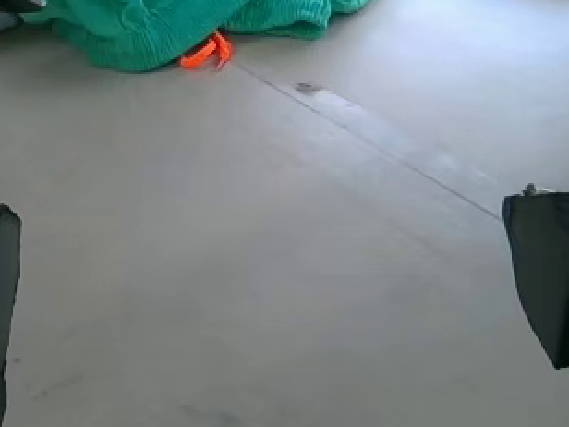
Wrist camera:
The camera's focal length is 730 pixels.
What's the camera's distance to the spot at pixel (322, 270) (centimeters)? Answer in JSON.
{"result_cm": 27.9}
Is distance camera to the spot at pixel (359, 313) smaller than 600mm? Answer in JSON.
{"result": true}
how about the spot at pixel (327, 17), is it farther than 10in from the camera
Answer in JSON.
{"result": true}
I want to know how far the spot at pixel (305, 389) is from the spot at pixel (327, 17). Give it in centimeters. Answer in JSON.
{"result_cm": 25.6}
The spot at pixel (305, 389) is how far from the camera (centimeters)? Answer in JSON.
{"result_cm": 24.3}
